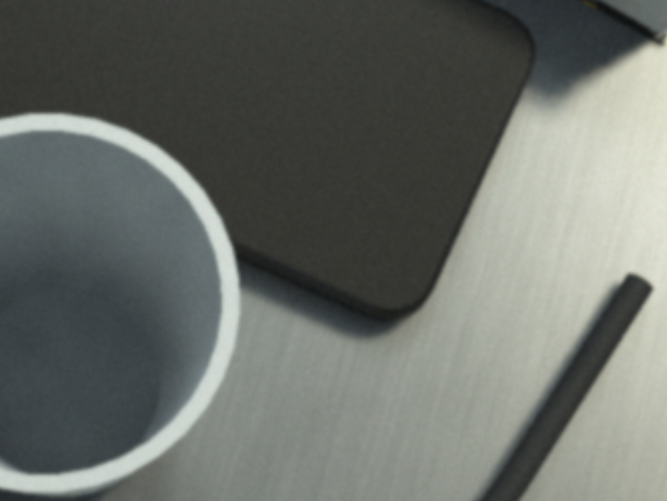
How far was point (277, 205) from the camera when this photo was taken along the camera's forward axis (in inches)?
16.83

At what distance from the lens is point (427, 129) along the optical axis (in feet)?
1.43

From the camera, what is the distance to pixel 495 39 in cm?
44.2

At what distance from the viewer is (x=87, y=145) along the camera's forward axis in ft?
1.16

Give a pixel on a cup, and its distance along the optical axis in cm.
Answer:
(45, 303), 42.2 cm

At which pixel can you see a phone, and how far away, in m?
(165, 33), 0.435 m
